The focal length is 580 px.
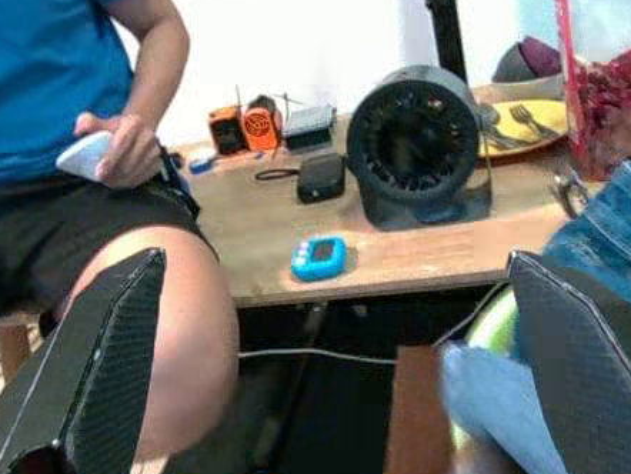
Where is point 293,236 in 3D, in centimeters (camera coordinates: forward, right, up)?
(79.4, -3.0, 0.2)

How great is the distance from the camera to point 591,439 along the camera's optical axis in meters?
0.09

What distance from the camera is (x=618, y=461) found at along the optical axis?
78mm

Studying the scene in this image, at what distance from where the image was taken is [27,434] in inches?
2.66

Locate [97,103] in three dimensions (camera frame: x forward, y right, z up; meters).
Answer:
(0.773, -0.301, 0.185)

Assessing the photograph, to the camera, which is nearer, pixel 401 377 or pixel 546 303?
pixel 546 303

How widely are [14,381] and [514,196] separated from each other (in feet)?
2.32

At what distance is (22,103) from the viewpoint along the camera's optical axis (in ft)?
2.38

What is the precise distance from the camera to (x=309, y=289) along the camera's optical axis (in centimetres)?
65.5

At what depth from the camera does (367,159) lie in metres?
0.70

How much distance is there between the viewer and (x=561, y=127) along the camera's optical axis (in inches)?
32.48

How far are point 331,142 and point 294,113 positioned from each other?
136 mm

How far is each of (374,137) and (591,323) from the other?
0.63 metres

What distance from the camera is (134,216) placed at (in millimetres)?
684

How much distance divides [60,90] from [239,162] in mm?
505

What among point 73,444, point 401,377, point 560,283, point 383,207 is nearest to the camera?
point 73,444

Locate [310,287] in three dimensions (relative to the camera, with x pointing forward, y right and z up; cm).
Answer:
(65.7, -0.5, -5.6)

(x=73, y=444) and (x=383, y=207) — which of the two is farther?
(x=383, y=207)

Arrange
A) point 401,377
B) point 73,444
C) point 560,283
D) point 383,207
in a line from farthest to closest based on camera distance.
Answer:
1. point 383,207
2. point 401,377
3. point 560,283
4. point 73,444

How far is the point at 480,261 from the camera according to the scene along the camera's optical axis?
61.4cm

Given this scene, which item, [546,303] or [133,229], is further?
[133,229]
